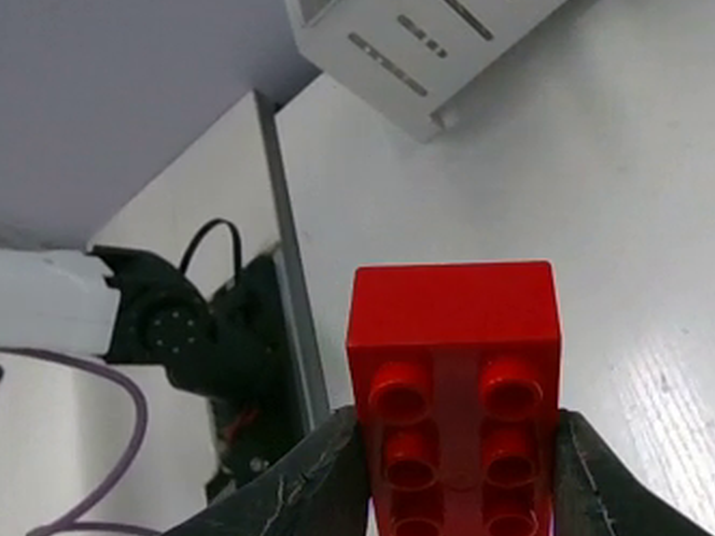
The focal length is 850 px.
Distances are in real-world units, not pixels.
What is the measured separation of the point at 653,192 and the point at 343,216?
27.7cm

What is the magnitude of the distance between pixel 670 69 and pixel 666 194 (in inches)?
3.47

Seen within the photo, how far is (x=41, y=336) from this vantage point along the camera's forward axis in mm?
555

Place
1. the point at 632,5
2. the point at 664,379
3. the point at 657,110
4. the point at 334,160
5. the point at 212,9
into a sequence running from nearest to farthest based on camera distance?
1. the point at 664,379
2. the point at 657,110
3. the point at 632,5
4. the point at 334,160
5. the point at 212,9

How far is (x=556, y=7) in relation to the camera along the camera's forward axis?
0.581 m

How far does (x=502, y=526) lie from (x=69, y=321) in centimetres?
46.4

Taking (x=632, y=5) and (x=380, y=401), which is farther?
(x=632, y=5)

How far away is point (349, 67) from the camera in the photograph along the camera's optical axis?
23.31 inches

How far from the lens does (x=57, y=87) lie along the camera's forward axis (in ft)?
2.699

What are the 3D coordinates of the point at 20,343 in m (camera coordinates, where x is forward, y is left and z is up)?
(0.550, 0.203, -0.047)

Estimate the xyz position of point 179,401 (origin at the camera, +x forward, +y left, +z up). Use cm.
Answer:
(77.4, 15.4, -11.9)

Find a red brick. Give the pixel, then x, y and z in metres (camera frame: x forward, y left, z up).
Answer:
[453, 351], at (0.122, -0.014, -0.012)

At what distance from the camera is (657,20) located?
21.27 inches

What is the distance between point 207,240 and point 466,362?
2.322ft

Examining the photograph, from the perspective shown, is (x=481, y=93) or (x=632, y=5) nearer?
(x=632, y=5)

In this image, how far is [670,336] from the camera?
1.485ft

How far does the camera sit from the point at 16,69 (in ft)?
2.632

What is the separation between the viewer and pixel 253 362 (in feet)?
2.143
